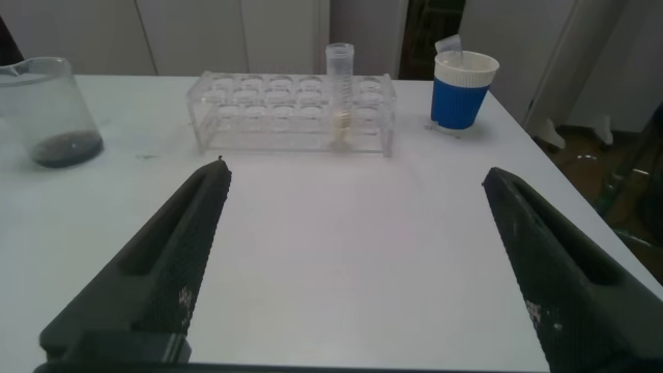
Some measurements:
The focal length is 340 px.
length estimate for the cup at pixel [466, 68] (centimeters) = 10.0
